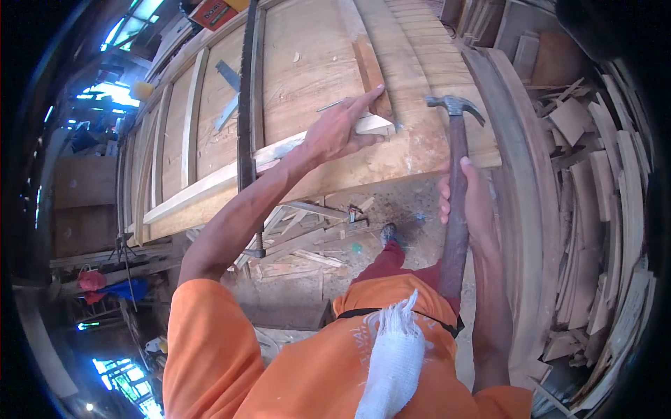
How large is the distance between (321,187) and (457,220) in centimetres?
26.6

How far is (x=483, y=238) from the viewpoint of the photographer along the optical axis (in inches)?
10.11

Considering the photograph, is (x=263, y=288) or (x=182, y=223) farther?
(x=263, y=288)

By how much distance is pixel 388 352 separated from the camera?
6.13 inches

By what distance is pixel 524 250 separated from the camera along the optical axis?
0.86 metres

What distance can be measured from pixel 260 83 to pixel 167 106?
0.65 meters

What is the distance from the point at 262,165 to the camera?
16.80 inches

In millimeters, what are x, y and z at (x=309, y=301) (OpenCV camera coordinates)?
(-218, 642, 1669)

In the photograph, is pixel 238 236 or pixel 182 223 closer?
pixel 238 236

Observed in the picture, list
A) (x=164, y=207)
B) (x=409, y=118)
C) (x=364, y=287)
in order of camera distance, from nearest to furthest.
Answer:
(x=409, y=118) → (x=364, y=287) → (x=164, y=207)

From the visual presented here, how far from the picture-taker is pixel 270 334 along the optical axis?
129.9cm

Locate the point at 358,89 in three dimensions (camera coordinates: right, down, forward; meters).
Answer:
(0.049, -0.280, 0.388)

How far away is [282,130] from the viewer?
0.45 m

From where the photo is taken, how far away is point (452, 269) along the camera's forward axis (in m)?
0.28

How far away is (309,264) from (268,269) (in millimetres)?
421

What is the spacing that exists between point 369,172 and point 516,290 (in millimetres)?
1278

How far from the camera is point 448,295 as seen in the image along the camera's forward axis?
0.29 meters

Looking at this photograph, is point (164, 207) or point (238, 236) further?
point (164, 207)

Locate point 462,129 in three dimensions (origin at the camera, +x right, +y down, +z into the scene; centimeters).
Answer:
(20.4, -15.0, 27.7)

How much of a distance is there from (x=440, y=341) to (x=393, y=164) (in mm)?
359

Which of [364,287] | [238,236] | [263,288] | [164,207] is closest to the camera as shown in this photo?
[238,236]

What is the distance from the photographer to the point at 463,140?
0.914 feet

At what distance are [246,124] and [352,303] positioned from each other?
1.548 feet
